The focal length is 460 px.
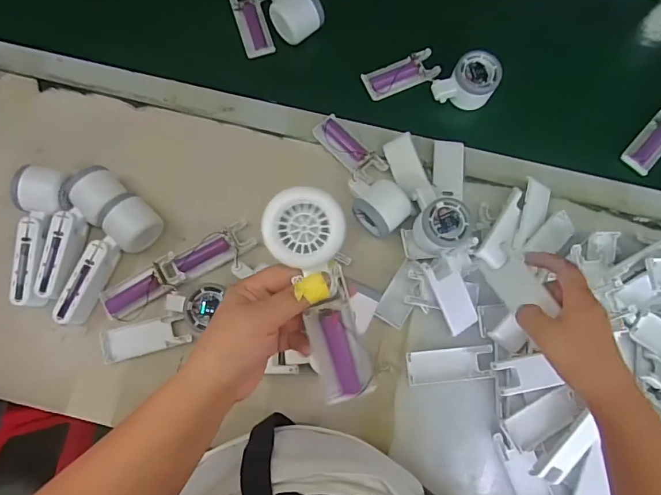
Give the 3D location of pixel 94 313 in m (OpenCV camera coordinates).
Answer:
(-0.291, 0.082, 0.563)

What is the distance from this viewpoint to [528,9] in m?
0.880

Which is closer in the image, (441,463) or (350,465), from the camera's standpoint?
(350,465)

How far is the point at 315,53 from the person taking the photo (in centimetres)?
63.6

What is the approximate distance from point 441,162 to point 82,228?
0.459 metres

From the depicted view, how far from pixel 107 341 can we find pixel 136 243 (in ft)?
0.404

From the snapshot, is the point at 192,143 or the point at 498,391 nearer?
the point at 498,391

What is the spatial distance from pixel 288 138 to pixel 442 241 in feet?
0.811

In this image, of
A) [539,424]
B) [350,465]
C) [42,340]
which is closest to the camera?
[350,465]

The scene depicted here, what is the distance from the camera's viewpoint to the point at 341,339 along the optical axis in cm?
35.1

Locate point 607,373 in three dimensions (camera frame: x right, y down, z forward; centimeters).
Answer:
(21.9, 10.0, 36.5)

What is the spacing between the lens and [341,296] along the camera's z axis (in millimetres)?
351

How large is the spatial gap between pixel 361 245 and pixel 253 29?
1.101 ft

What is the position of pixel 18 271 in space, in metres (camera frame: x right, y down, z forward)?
(-0.362, 0.028, 0.532)

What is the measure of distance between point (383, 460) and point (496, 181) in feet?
1.208

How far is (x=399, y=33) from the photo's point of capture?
0.639m

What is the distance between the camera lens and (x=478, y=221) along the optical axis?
1.931 feet

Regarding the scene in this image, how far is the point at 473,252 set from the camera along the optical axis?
56.9cm

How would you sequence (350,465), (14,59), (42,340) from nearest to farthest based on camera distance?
(350,465) → (42,340) → (14,59)

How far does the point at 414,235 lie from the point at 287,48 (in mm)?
317

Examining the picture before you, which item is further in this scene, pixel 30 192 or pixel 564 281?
pixel 30 192

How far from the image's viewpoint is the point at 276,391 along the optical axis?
0.551m

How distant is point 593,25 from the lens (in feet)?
2.738
